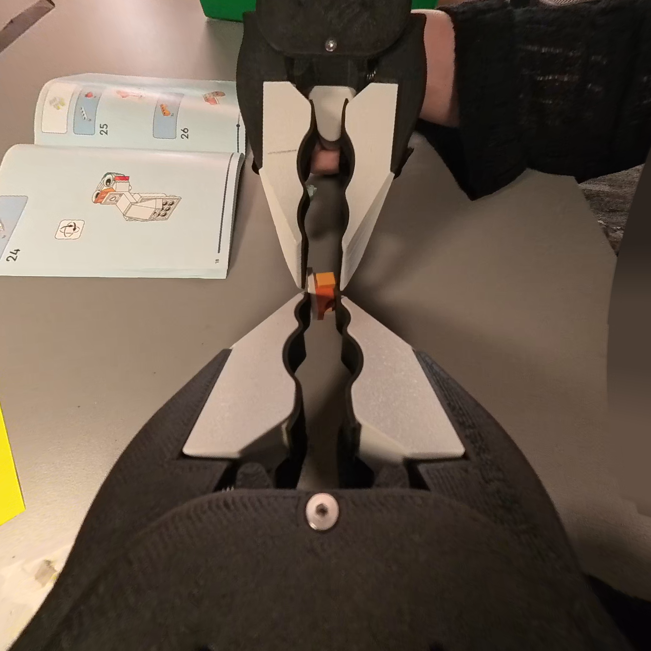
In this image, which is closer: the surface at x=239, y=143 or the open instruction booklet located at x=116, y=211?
Of the surface at x=239, y=143 and the open instruction booklet located at x=116, y=211, the shallower in depth is the open instruction booklet located at x=116, y=211.
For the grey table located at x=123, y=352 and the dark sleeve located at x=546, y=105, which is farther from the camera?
In terms of distance to the camera, between the grey table located at x=123, y=352 and the dark sleeve located at x=546, y=105 the larger belongs to the dark sleeve.
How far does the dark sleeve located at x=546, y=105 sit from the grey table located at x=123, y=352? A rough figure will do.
The grey table located at x=123, y=352 and the dark sleeve located at x=546, y=105 are 36 centimeters apart.
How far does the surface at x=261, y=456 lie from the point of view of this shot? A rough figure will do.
Seen from the camera, the surface at x=261, y=456 lies at a depth of 7 centimeters.
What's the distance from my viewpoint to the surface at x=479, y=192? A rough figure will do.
The scene depth at the surface at x=479, y=192 is 24 centimeters.
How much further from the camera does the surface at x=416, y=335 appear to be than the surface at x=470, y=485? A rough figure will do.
The distance from the camera to the surface at x=416, y=335 minus the distance to the surface at x=470, y=485 comes out to 12 centimeters.
